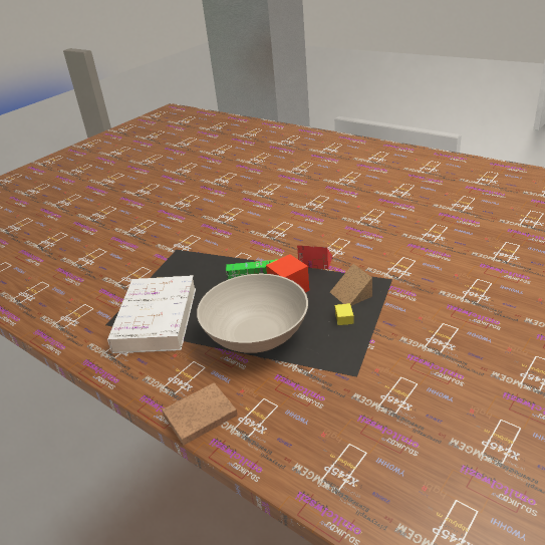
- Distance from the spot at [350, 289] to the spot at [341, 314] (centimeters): 8
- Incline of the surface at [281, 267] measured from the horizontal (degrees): 0
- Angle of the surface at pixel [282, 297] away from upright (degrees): 35
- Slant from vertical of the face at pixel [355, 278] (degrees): 52
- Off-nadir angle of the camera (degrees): 56
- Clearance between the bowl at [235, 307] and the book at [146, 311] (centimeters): 4
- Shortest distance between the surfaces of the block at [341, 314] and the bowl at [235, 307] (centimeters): 6
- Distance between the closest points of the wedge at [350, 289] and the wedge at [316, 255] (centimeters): 7
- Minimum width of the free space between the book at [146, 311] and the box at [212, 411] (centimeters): 12
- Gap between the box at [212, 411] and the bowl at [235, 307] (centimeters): 6
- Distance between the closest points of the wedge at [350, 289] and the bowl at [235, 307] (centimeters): 9
